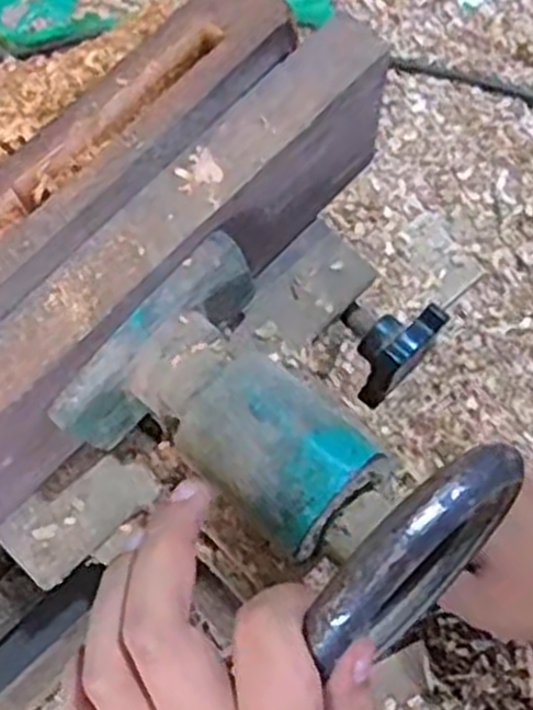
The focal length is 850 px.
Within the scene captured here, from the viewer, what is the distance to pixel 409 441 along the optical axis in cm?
53.6

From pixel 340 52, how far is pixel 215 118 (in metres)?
0.061

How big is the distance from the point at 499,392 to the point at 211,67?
31.8 centimetres

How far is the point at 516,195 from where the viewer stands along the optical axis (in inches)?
23.39

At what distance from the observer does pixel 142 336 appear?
1.108 ft

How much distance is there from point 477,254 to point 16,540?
35.9 centimetres

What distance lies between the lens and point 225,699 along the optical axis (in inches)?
10.16

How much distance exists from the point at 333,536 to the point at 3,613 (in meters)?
0.200

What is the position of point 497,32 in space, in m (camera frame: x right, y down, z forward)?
(0.172, -0.238, 0.662)

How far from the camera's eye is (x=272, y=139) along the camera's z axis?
0.347 m

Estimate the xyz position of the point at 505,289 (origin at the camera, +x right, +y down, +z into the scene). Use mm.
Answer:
(158, -41, 573)

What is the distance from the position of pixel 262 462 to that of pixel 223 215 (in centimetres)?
10.3

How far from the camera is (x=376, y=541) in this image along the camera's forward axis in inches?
9.85

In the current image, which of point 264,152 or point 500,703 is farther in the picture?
point 500,703

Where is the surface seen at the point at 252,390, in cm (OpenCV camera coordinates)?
(-0.5, 1.4, 31.5)

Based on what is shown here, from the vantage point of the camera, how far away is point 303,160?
368mm

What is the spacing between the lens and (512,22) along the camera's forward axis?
670 mm

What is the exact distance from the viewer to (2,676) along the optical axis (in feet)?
1.349

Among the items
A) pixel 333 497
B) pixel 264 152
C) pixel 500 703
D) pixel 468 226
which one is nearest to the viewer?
pixel 333 497

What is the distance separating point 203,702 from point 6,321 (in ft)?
0.521

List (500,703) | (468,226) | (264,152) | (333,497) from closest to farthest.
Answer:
(333,497) < (264,152) < (500,703) < (468,226)

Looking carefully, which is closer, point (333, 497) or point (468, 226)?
point (333, 497)
